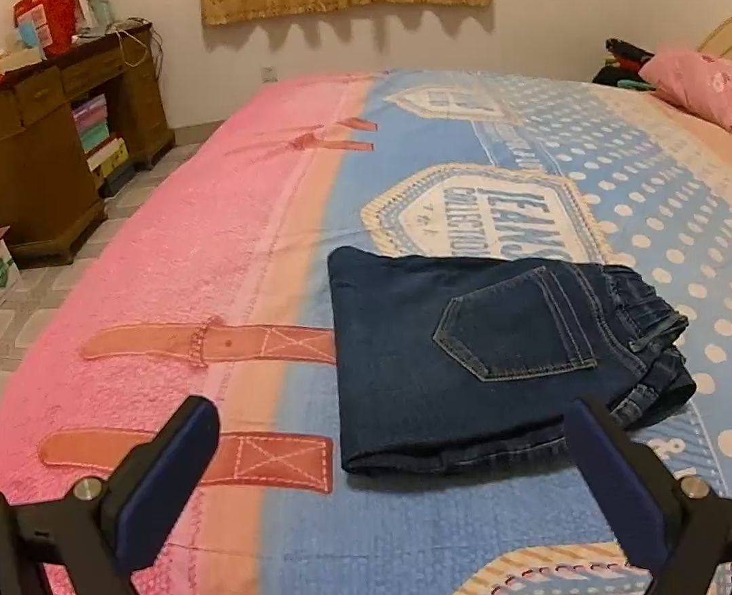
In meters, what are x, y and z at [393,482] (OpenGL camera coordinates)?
(0.018, -0.128, -0.268)

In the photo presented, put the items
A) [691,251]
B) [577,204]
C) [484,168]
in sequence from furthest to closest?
[484,168]
[577,204]
[691,251]

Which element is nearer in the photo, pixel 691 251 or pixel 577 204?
pixel 691 251

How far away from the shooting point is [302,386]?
1.108 ft

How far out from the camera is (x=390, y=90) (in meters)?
1.040

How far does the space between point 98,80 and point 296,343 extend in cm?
187.2

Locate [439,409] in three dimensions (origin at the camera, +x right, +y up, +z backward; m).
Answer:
(0.051, -0.080, -0.286)

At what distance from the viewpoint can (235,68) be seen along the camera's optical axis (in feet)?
6.535

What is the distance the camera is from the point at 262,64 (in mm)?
1992

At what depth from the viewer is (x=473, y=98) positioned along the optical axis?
3.324ft

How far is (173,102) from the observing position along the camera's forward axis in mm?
2088

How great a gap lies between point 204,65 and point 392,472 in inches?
94.38

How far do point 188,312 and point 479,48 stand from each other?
2.181 metres

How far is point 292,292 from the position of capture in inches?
16.83

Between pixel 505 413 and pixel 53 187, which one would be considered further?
pixel 53 187

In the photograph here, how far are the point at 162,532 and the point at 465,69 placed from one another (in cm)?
239.8

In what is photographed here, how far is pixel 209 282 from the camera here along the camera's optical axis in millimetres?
432

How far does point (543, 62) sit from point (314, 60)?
4.190ft

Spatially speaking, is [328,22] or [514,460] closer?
[514,460]

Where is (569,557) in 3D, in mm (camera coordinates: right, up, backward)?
(131, -175, -212)

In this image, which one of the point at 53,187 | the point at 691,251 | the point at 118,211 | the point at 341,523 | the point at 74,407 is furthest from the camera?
the point at 118,211

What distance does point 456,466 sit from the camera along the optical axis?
26.6cm

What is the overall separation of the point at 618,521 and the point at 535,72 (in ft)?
8.069
